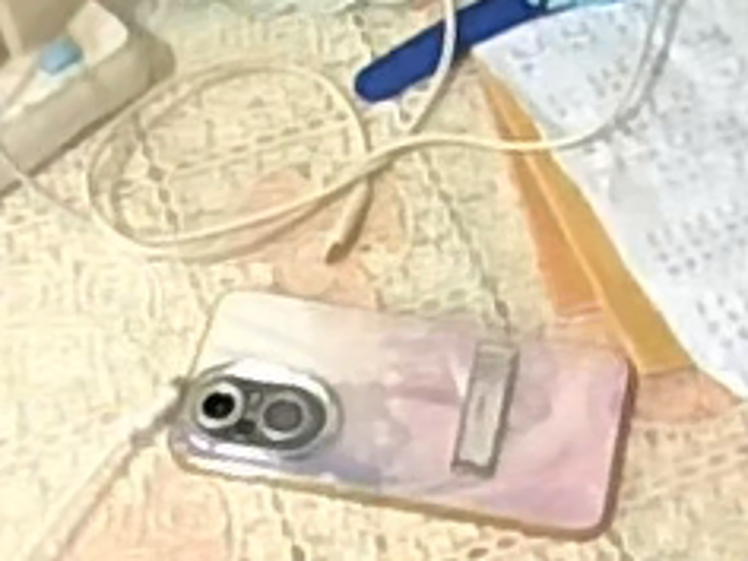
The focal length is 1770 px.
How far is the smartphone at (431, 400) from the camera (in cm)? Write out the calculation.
Edges: (191, 370), (624, 450)
Physical size parallel to the image plane ≈ 16.4 cm
Apparent size = √((624 - 191)² + (450 - 370)²) = 440 px
Distance from the camera = focal length · physical size / apparent size = 1770 · 16.4 / 440 = 66.0 cm
